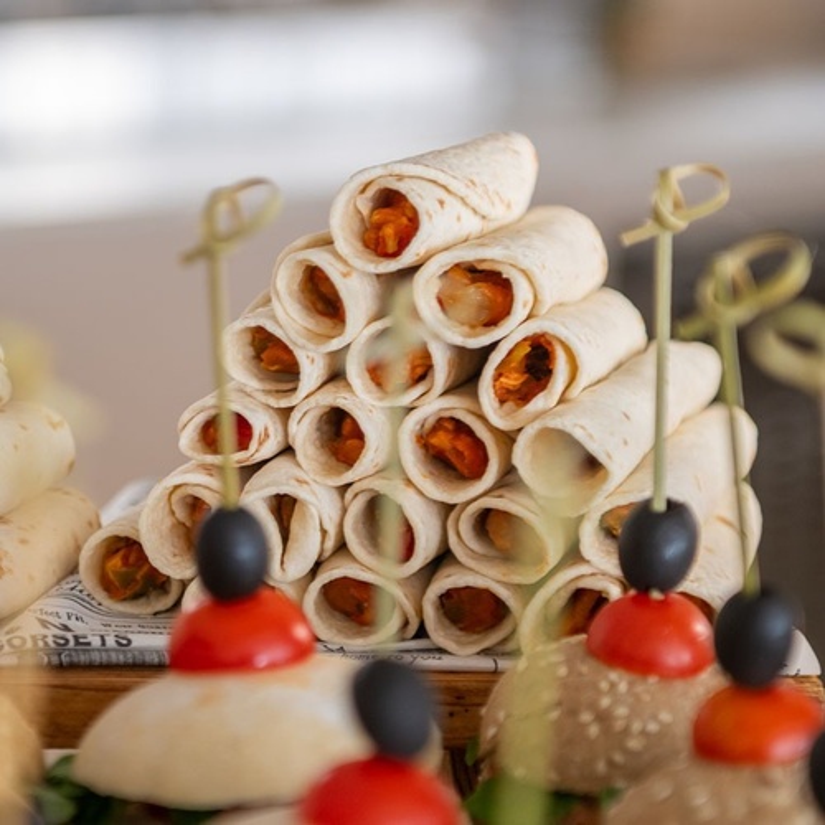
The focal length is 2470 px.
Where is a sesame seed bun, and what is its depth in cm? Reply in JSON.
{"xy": [586, 720], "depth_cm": 55.4}
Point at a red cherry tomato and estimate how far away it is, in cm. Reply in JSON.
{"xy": [241, 634], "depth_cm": 51.4}
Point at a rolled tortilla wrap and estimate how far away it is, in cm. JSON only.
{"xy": [433, 202], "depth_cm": 69.2}
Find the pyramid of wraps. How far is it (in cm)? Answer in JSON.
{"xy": [447, 421], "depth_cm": 71.0}
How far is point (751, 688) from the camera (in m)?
0.481
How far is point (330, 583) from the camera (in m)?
0.722
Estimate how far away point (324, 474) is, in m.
0.712
